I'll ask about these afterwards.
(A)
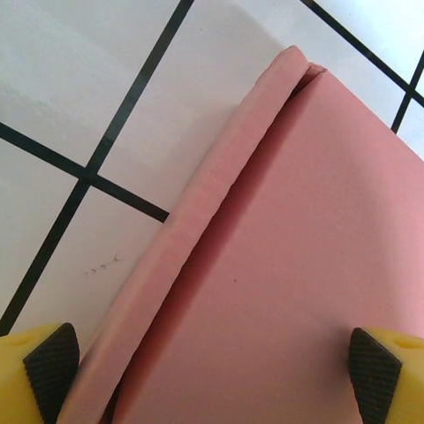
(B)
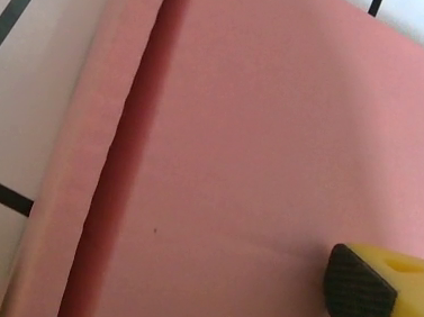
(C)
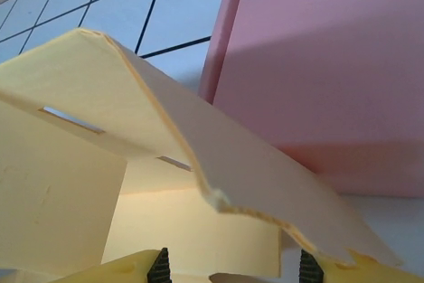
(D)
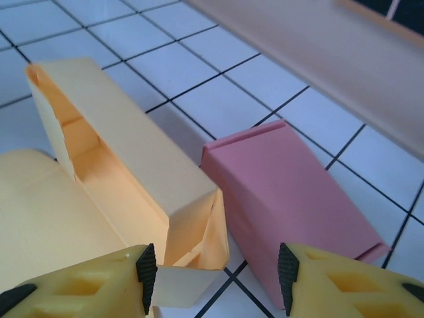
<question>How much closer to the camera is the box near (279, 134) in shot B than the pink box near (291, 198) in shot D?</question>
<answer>0.138 metres</answer>
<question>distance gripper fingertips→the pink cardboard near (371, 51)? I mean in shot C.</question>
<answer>about 0.082 metres</answer>
